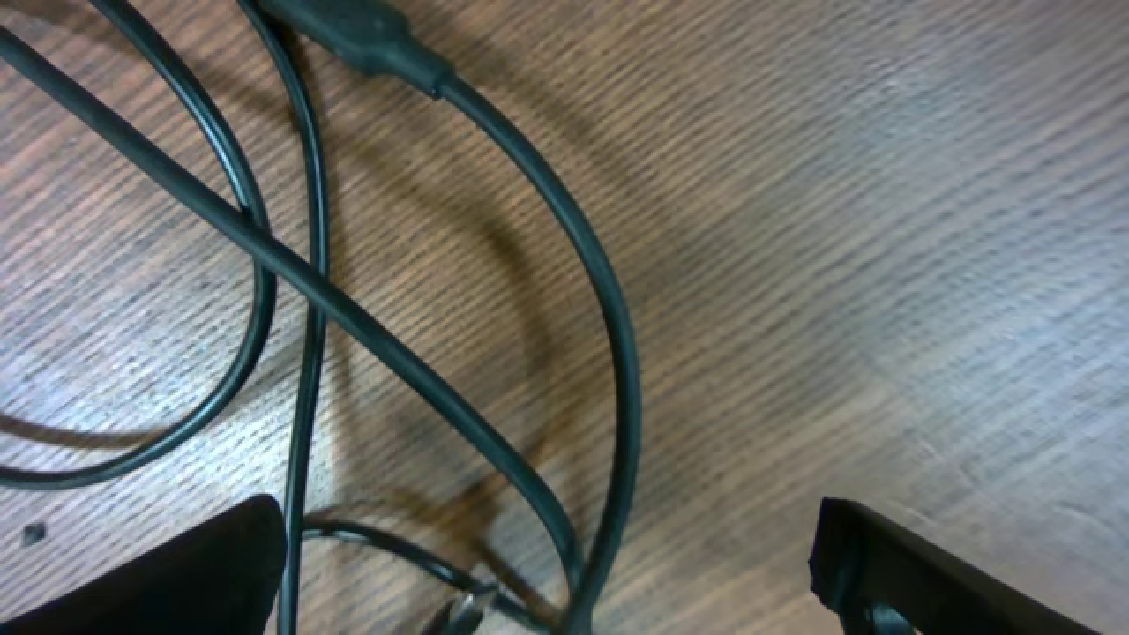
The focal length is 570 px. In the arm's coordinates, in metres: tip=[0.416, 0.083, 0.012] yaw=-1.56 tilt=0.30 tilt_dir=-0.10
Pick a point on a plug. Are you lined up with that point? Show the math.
Plug: at (358, 27)
Where the gripper would land: (555, 485)
Gap right in the image ≈ -0.033 m
Gap up in the image ≈ 0.081 m
Image right, in the arm's axes = (cos(yaw), sin(yaw)) = (cos(-1.56), sin(-1.56)) = (0.011, -1.000)
Image up, in the arm's axes = (-sin(yaw), cos(yaw)) = (1.000, 0.011)
Move = gap right × image right + gap up × image up = -0.033 × (0.011, -1.000) + 0.081 × (1.000, 0.011) = (0.081, 0.034) m
Goal = tip + move = (0.416, 0.083) + (0.081, 0.034) = (0.497, 0.117) m
Distance to move = √(0.081² + 0.034²) = 0.088 m
Lined up (within 0.02 m)? 0.088 ≥ 0.02, so no
